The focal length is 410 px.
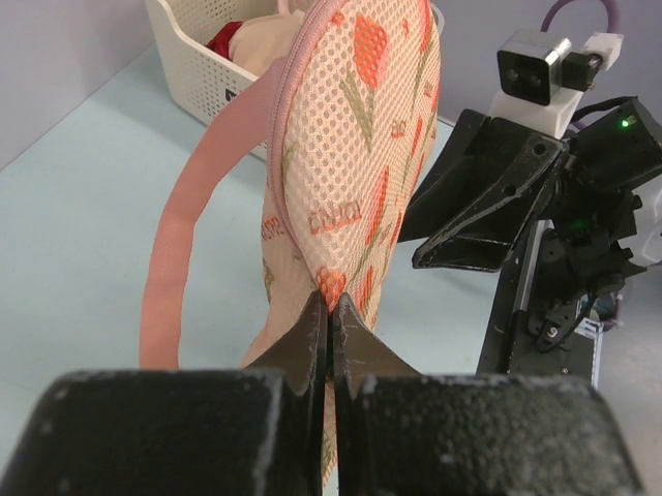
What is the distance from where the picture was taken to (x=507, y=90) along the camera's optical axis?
0.979ft

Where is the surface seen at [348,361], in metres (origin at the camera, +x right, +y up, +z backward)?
(0.003, -0.022, -0.082)

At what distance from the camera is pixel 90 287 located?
0.498 meters

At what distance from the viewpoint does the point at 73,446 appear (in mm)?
31

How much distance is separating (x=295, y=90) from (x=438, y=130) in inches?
26.65

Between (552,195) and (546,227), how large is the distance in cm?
38.2

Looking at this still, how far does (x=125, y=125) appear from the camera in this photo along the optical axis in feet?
2.036

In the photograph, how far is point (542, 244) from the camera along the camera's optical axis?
63.9 cm

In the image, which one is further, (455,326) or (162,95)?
(162,95)

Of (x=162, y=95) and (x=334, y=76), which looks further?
(x=162, y=95)

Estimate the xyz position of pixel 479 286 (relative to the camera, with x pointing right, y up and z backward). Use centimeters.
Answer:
(21.6, -5.3, -60.1)

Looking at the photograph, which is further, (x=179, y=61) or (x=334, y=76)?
(x=179, y=61)

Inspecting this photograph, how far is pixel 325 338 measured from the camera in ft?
0.336

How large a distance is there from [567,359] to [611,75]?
441 millimetres

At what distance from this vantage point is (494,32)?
0.658 m

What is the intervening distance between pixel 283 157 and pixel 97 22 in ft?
2.118

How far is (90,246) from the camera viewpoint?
52.3 centimetres
